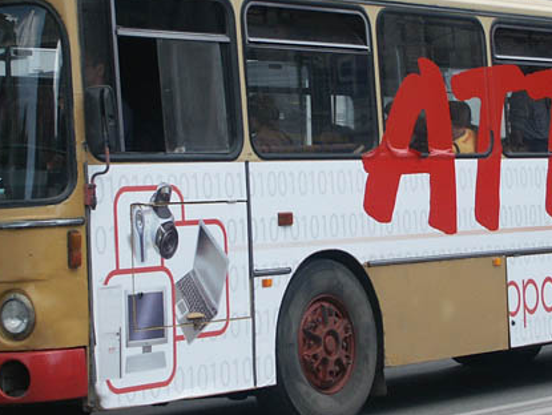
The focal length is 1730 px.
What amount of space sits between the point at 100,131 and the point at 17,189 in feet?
1.75

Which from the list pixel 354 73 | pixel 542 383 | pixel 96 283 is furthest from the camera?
pixel 542 383

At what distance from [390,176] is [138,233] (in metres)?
2.41

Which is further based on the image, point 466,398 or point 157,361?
point 466,398

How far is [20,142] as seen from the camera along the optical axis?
9.28 meters

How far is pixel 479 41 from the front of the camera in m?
12.3

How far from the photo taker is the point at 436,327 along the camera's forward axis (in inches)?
463

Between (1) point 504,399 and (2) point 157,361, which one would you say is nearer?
(2) point 157,361

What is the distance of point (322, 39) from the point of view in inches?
432

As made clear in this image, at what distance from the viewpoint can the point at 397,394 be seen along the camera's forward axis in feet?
43.0

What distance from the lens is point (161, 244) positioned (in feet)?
31.9

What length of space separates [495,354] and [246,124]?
5275 mm

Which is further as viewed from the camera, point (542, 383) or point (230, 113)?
point (542, 383)

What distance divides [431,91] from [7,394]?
402 cm

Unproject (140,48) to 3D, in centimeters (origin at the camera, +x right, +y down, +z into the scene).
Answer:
(-76, -89, 972)

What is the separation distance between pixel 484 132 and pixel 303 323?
239 cm

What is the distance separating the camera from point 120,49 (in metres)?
9.56

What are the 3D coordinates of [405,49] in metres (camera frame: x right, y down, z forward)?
(0.87, -1.06, 11.58)

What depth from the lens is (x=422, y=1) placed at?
11.8 m

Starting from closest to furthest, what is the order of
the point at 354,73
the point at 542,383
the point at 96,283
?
the point at 96,283, the point at 354,73, the point at 542,383

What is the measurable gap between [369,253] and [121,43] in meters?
2.50

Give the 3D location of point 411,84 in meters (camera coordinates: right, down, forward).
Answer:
(0.91, -0.83, 11.61)

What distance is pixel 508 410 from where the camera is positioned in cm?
1161
